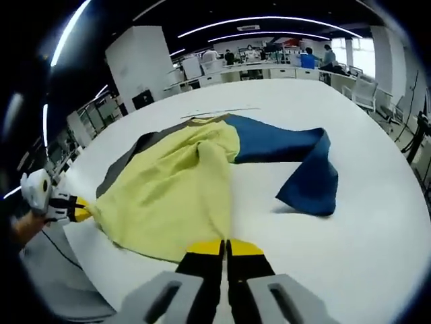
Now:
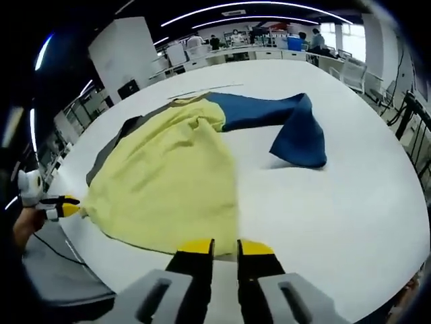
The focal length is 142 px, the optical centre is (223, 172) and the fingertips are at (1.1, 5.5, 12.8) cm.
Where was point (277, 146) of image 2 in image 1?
[285, 192]
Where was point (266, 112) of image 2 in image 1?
[282, 147]
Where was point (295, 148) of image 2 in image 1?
[305, 194]
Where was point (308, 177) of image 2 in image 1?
[314, 225]
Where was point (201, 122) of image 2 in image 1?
[214, 147]
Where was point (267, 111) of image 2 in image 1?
[283, 145]
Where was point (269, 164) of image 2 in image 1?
[276, 208]
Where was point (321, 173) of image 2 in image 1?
[328, 222]
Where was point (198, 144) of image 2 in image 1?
[208, 171]
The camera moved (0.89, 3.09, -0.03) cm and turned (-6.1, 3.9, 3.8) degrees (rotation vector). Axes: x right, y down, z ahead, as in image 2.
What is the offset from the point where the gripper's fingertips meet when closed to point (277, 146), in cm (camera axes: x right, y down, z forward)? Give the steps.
Same point in image 1: (285, 192)
Lens distortion: too large to triangulate
Depth by eye ≈ 16.8 cm
Right of the camera ≈ 6.8 cm
Down from the camera ≈ -3.3 cm
Offset = (right, down, depth) − fingertips = (6.8, -3.3, 16.8) − (1.1, 5.5, 12.8) = (5.7, -8.8, 4.0) cm
Would the fingertips close on that exact spot? no
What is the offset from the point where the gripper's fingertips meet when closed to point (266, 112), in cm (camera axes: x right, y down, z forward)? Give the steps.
Same point in image 1: (282, 147)
Lens distortion: too large to triangulate
Depth by eye ≈ 23.3 cm
Right of the camera ≈ 7.9 cm
Down from the camera ≈ -10.9 cm
Offset = (right, down, depth) − fingertips = (7.9, -10.9, 23.3) − (1.1, 5.5, 12.8) = (6.8, -16.4, 10.5) cm
Would the fingertips close on that exact spot? no
